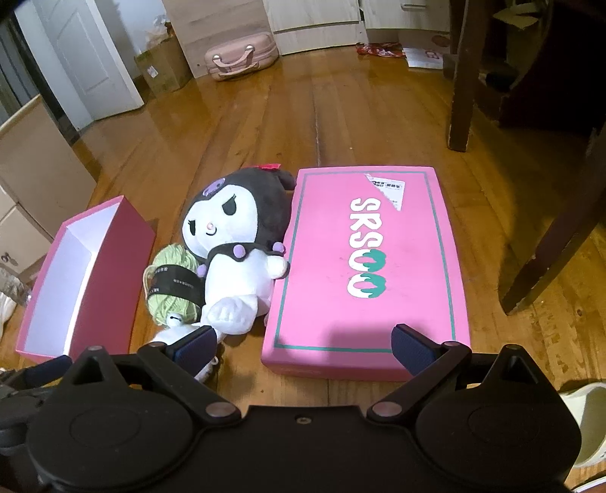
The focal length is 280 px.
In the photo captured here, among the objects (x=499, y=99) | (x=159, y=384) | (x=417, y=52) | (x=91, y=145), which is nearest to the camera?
(x=159, y=384)

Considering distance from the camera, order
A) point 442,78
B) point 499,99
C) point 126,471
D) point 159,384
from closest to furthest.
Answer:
1. point 126,471
2. point 159,384
3. point 499,99
4. point 442,78

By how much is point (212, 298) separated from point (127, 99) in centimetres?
140.5

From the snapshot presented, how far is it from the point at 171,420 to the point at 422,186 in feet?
1.238

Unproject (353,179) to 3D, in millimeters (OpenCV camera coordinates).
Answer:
(72, -119, 376)

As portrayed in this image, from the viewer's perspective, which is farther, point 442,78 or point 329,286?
point 442,78

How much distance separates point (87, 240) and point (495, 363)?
659mm

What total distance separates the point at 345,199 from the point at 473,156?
0.308 m

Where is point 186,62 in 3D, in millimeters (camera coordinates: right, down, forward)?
(-589, -1029, 1074)

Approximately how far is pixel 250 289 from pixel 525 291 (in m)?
0.295

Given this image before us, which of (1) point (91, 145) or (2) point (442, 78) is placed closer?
(2) point (442, 78)

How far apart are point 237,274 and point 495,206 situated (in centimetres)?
39.6

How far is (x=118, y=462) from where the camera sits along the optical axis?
0.034 meters

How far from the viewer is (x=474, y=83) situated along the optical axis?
0.336m

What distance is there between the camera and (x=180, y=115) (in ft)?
2.774

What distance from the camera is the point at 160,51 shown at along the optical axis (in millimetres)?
909

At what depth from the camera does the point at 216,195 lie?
1.035ft

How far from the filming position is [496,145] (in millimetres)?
444

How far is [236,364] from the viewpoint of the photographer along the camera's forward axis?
1.037 feet

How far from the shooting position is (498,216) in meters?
0.352

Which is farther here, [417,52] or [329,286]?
[417,52]

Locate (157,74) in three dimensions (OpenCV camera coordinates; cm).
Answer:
(-71.2, -93.4, 101.5)

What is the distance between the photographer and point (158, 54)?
0.921 meters
